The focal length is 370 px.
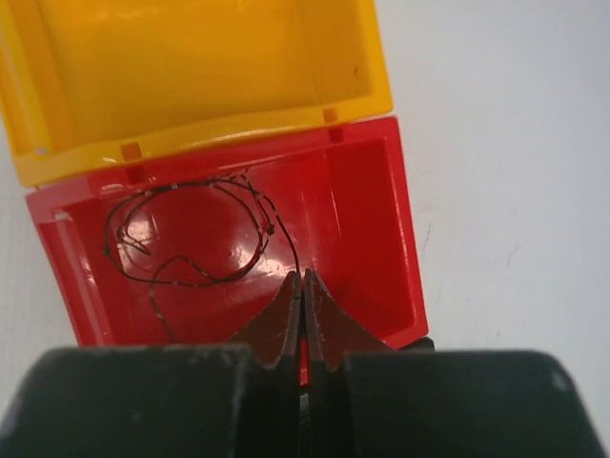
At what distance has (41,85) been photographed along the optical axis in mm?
172

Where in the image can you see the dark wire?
(271,227)

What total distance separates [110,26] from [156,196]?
3.82 inches

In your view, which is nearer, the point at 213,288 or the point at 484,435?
the point at 484,435

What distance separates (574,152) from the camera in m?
0.333

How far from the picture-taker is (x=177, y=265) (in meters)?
0.231

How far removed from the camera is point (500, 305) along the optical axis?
12.78 inches

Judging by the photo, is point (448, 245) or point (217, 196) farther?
point (448, 245)

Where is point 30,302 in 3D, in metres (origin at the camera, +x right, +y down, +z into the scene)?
(-0.157, 0.039, 0.210)

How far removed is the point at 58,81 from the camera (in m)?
0.193

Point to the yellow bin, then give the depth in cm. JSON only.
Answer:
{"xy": [191, 76], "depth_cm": 22.2}

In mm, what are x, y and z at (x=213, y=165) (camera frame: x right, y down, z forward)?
(-40, -30, 161)

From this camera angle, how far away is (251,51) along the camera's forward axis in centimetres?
23.1

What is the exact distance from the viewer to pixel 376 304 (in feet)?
0.758

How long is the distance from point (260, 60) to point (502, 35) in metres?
0.202

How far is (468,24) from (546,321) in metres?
0.270

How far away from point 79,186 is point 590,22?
416 millimetres

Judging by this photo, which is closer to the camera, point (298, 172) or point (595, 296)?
point (298, 172)

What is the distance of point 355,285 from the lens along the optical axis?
0.860 ft
